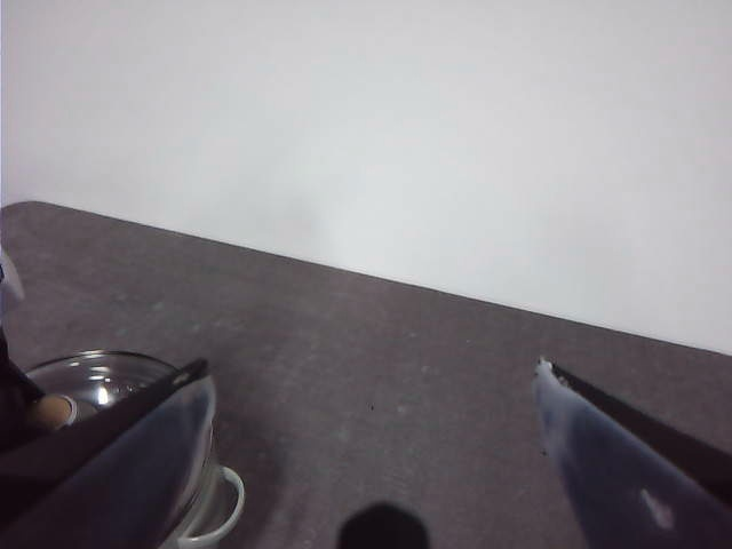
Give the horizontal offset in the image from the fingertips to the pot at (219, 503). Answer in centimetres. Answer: 13.6 cm to the left
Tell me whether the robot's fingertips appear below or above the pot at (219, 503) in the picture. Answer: above
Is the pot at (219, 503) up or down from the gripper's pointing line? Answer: down
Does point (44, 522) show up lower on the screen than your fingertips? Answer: yes
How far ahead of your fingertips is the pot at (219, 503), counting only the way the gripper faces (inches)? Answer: about 9.2 in
